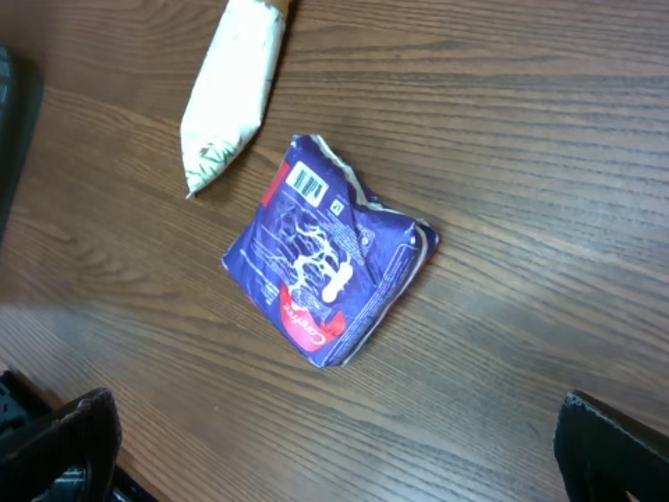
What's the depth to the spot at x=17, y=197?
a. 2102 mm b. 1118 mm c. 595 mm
c
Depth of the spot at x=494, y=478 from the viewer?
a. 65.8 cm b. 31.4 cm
b
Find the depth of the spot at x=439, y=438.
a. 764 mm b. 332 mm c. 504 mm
b
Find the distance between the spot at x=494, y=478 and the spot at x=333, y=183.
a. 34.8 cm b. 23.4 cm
b
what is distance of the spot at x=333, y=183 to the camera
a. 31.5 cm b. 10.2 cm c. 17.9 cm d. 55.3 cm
a
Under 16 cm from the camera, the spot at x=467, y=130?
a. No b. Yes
a
